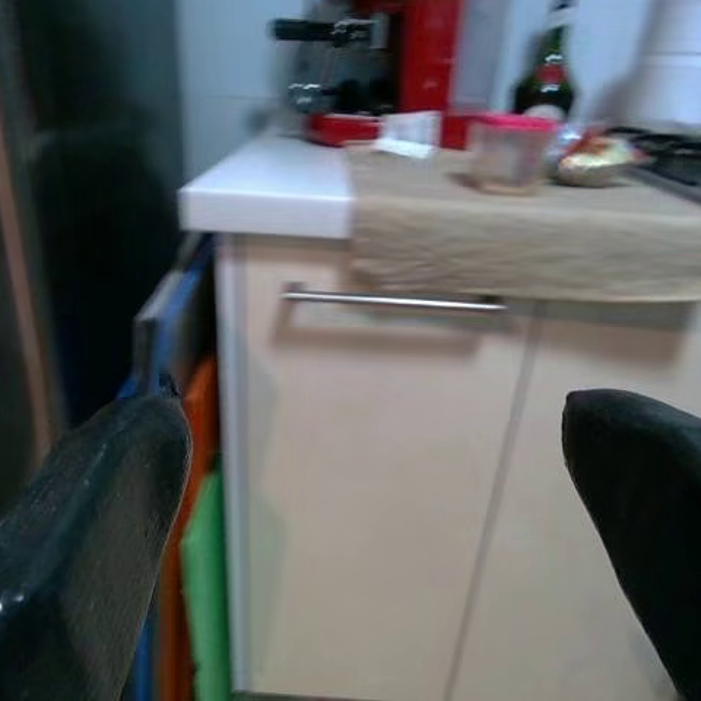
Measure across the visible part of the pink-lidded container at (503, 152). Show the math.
Real size ≈ 7.0 cm
Endpoints: (469, 147), (544, 159)
Apparent size = √((544 - 469)² + (159 - 147)²) = 76 px
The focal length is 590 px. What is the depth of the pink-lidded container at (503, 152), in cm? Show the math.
Depth = focal length · real size / apparent size = 590 · 7.0 / 76 = 54.3 cm
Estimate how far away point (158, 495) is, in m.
0.087
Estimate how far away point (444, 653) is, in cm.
78.0
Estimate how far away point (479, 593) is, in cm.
72.5
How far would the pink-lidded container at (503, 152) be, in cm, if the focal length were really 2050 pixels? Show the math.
Depth = focal length · real size / apparent size = 2050 · 7.0 / 76 = 188.8 cm
